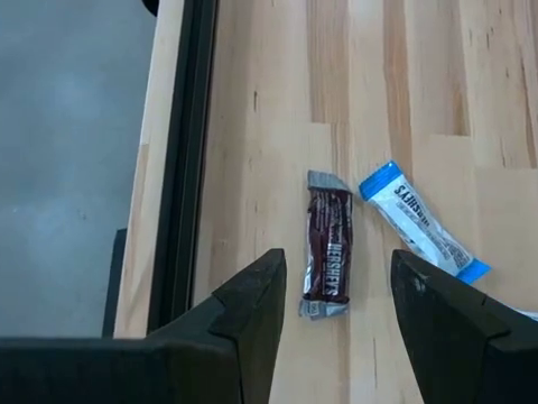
[request] Which side of the dark brown bar at pixel (327, 244) is the inner side, facing the blue-and-white bar at pixel (421, 220), in the image, left or right?
[reply] right
[request] Which way, left or right in the camera view, would the blue-and-white bar at pixel (421, 220) need to slide to close the horizontal gap with the dark brown bar at pixel (327, 244)?
[reply] left
